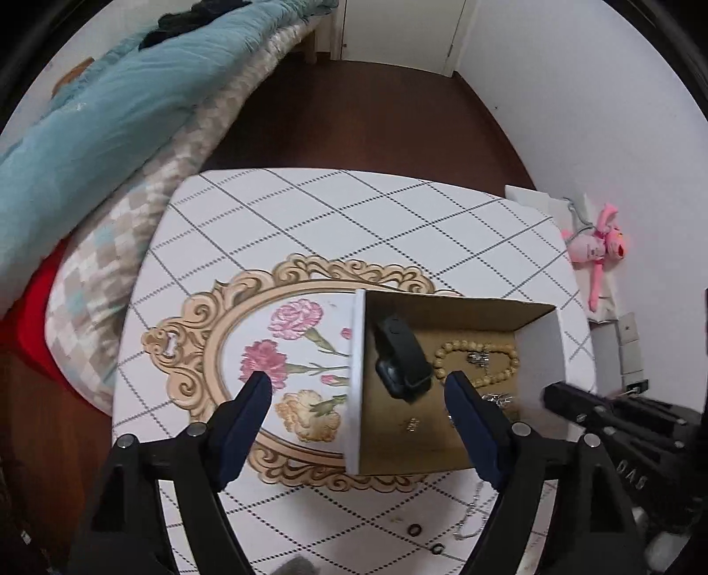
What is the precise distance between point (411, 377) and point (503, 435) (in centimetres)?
11.4

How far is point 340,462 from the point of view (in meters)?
0.195

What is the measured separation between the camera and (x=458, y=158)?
103.8 cm

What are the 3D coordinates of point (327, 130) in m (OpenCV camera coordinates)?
(-0.125, -0.740, 1.010)

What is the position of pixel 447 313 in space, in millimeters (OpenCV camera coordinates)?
(72, 10, 206)

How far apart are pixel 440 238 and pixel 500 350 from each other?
13.7 centimetres

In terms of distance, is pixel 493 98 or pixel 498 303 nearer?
pixel 498 303

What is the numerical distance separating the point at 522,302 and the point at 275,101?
148.8cm

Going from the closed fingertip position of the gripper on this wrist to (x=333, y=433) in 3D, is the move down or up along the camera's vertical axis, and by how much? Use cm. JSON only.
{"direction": "down", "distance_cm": 7.5}

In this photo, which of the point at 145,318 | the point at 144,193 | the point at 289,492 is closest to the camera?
the point at 289,492

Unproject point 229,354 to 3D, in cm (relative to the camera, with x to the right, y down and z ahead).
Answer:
(-11.2, 4.7, 21.9)

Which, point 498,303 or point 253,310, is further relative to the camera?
point 253,310

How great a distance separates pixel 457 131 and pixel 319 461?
4.884 feet

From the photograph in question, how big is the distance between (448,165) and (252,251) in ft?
3.404

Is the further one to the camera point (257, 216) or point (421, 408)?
point (257, 216)

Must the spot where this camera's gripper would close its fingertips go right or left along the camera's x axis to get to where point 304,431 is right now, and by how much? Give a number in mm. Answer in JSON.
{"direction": "left", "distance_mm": 42}

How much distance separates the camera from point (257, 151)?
921 mm

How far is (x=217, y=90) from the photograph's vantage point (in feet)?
1.154

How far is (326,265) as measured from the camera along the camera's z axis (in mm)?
261

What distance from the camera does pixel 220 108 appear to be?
0.387m

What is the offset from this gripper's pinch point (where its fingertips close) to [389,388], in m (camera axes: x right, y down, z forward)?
(0.028, 0.037, 0.084)

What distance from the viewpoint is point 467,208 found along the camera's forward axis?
1.020ft

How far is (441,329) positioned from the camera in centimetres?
23.7

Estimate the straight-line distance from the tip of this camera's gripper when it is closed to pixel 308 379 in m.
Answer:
0.102

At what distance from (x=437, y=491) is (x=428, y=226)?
0.895ft

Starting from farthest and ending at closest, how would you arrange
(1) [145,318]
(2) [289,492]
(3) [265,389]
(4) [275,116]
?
(4) [275,116] → (1) [145,318] → (2) [289,492] → (3) [265,389]

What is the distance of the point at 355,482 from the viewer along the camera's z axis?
7.46 inches
